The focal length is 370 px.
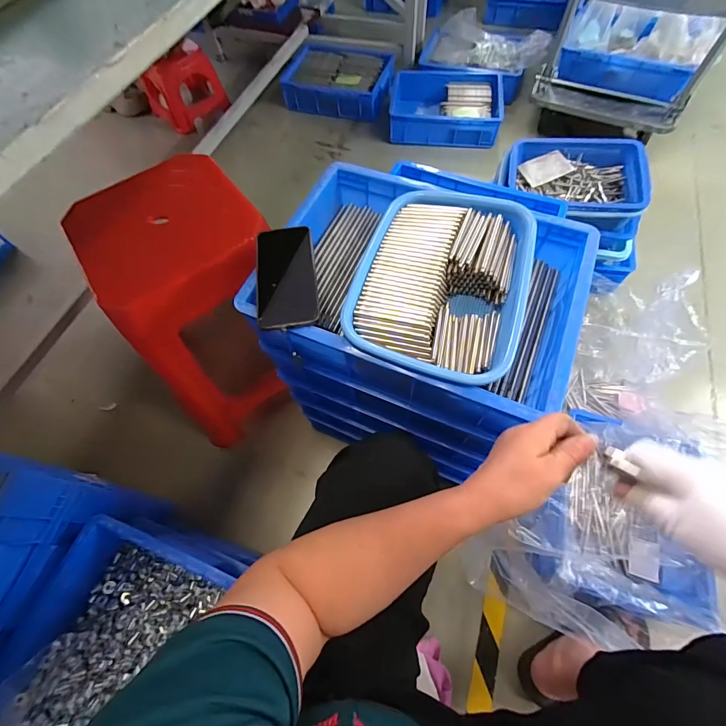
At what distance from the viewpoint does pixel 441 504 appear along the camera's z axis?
324 millimetres

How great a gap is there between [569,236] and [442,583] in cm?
67.0

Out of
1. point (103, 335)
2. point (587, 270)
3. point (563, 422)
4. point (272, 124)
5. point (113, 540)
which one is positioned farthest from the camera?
point (272, 124)

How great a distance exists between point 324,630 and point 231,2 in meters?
2.208

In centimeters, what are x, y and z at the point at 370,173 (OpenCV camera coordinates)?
(1.1, -29.4, 57.0)

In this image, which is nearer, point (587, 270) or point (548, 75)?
point (587, 270)

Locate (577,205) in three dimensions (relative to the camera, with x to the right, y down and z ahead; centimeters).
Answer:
(53.2, -39.0, 90.9)

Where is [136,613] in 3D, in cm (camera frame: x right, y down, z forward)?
(-32.8, 36.3, 53.1)

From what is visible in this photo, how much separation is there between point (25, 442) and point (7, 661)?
0.632 meters

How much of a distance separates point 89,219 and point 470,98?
1.404 m

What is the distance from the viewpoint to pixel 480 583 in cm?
73.2

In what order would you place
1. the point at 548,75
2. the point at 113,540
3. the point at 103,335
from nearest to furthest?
the point at 113,540
the point at 103,335
the point at 548,75

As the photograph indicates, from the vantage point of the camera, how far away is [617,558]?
2.455 feet

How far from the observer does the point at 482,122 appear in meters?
1.308

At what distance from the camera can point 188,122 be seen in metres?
1.514

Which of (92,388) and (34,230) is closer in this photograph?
(92,388)

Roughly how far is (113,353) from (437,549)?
1.132 meters

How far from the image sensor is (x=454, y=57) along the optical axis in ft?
4.950

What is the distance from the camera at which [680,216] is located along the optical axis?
119.5 centimetres

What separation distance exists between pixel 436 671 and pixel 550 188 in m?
1.036

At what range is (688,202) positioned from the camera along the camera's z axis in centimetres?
121.5

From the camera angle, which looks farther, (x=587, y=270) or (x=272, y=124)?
(x=272, y=124)

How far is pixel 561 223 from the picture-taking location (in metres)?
0.508
